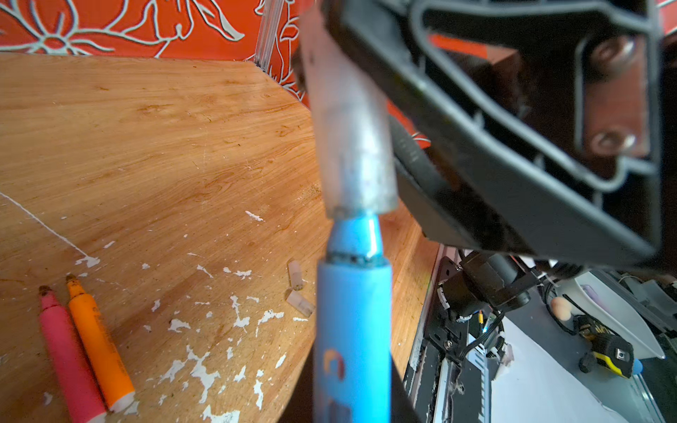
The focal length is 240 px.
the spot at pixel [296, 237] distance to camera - 37.3 centimeters
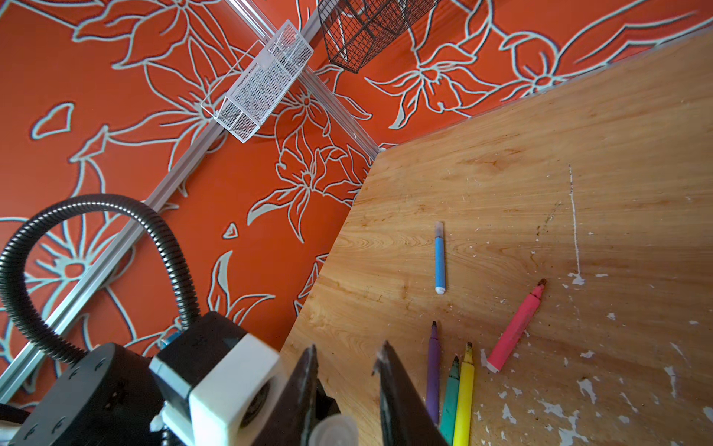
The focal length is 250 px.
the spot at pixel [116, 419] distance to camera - 13.7 centimeters
